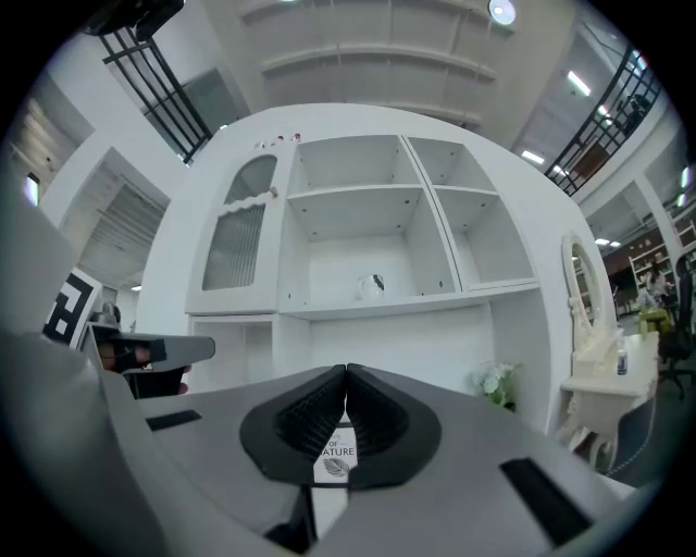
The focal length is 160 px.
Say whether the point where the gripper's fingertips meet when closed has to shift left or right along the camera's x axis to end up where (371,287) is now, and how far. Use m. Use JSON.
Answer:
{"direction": "right", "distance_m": 0.074}

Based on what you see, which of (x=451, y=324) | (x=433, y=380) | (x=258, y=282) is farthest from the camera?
(x=451, y=324)

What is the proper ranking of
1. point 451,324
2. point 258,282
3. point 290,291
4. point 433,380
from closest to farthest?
point 258,282 < point 290,291 < point 433,380 < point 451,324

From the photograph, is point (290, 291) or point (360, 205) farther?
point (360, 205)

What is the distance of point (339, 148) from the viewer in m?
0.56

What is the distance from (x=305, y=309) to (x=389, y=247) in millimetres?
424

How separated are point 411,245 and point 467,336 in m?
0.39

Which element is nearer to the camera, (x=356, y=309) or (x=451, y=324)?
(x=356, y=309)

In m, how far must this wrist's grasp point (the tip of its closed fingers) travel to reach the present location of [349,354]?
0.45

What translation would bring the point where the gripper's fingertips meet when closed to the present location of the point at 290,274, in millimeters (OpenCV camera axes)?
(-146, -65, 316)

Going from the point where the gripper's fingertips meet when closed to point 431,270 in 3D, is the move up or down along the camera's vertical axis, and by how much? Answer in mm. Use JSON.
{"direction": "up", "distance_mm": 77}

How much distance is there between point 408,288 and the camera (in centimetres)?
56.7

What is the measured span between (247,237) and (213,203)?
25.5cm

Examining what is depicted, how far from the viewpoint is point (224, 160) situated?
3.197ft

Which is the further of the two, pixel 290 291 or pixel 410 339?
pixel 410 339

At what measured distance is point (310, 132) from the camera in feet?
2.90

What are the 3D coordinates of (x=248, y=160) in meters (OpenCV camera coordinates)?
(-0.395, -0.470, 0.505)

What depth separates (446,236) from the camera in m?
0.36

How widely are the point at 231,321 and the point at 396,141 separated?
0.83 meters

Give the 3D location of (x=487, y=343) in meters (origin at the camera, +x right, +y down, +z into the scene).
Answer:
(0.521, 0.240, 0.479)

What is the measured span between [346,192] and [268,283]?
0.31 metres

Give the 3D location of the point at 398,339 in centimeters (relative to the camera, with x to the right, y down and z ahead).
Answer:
(16.9, 20.4, 51.7)

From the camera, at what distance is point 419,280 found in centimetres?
52.8

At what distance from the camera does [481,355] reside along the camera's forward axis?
470mm

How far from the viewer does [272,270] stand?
13.63 inches

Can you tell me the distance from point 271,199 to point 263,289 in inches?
10.37

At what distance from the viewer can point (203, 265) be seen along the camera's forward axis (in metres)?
0.37
